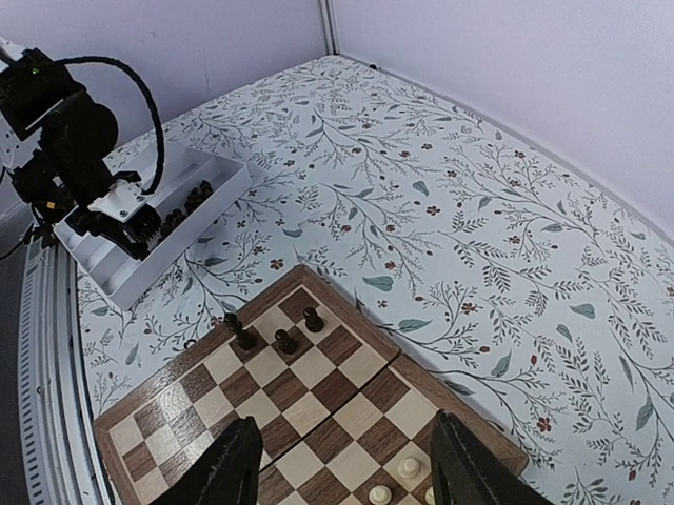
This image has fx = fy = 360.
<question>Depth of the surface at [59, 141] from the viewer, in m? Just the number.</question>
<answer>0.268</answer>
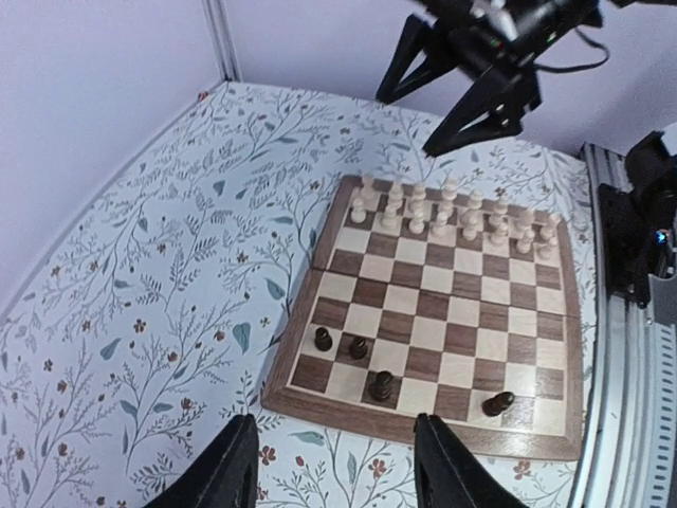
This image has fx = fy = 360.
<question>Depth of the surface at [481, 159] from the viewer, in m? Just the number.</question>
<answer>0.486</answer>
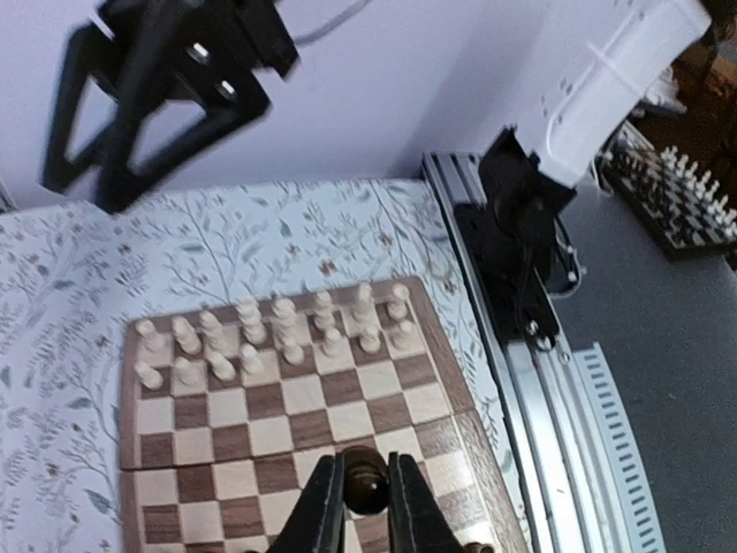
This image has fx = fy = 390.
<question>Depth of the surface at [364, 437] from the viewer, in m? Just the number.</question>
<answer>0.274</answer>
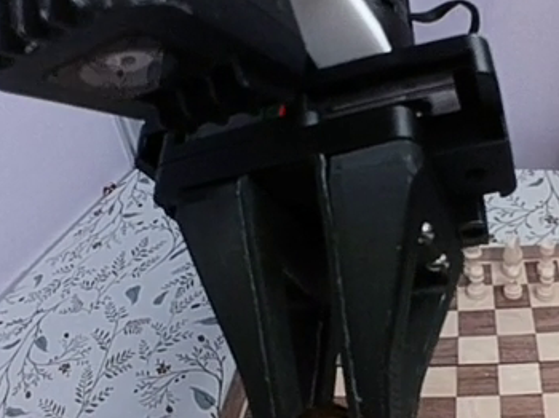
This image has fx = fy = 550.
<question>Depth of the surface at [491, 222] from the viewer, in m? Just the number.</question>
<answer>0.546</answer>
